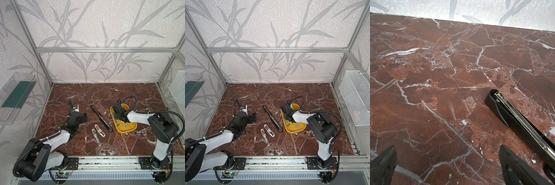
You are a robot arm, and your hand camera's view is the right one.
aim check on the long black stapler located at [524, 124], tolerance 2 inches nope
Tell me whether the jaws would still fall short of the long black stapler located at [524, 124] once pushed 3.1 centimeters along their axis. yep
